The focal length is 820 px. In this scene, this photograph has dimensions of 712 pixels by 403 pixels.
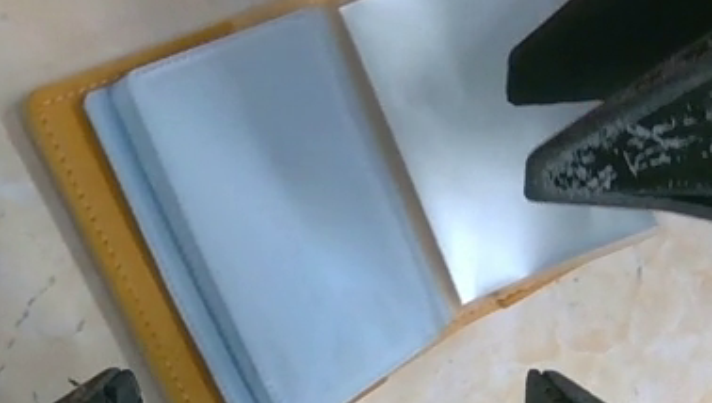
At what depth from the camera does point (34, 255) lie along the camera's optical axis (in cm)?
18.0

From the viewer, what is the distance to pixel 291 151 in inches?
8.04

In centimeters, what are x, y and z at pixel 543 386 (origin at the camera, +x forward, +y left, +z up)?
(14.0, -3.3, -3.2)

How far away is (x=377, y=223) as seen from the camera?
0.214 metres

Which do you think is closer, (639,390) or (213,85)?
(213,85)

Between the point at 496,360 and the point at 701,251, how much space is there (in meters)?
0.107

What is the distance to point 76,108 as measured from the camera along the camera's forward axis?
7.24 inches

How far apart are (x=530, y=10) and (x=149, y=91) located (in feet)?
0.409

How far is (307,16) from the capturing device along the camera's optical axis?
0.211m

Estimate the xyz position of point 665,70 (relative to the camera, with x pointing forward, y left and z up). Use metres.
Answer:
(0.153, -0.056, 0.023)

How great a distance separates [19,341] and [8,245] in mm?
21

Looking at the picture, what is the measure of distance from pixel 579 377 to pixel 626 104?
138 mm

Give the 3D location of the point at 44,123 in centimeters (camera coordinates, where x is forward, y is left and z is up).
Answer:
(18.0, 6.9, 1.7)

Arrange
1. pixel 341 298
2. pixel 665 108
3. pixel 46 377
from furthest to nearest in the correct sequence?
pixel 341 298 → pixel 46 377 → pixel 665 108

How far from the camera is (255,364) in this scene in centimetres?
19.0

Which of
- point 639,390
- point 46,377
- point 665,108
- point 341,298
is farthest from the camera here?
point 639,390

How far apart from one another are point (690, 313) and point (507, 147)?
4.37 inches

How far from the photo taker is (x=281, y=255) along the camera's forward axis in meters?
0.199

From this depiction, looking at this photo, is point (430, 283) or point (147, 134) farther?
point (430, 283)

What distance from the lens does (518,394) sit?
251 mm

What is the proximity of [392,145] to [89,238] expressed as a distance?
8.3 cm

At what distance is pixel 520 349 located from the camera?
0.832 ft

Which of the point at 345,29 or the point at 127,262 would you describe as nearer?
the point at 127,262
